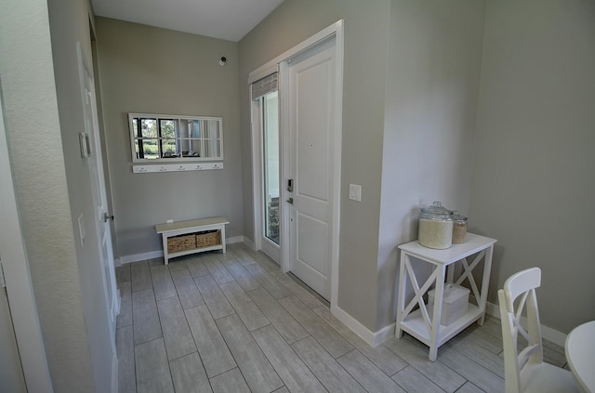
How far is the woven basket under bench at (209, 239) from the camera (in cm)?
379.9
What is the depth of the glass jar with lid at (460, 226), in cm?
213.1
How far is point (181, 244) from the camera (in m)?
3.62
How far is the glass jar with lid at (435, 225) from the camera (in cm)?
202.9
